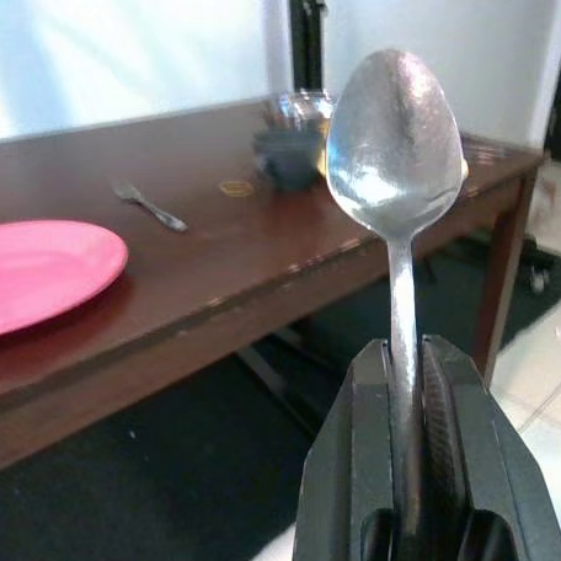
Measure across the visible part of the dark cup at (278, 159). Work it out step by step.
Actual size ≈ 7.5 cm
Edge pixels: (256, 159), (316, 159)
Size in pixels = 316 − 256 = 60 px
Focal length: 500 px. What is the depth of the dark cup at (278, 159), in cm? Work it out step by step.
Depth = focal length × actual size ÷ size in pixels = 500 × 7.5 ÷ 60 = 62.5 cm
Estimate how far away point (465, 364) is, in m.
0.088
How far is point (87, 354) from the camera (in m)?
0.344
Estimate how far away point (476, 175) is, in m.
0.704
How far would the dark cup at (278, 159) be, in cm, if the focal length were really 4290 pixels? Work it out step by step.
Depth = focal length × actual size ÷ size in pixels = 4290 × 7.5 ÷ 60 = 536.2 cm
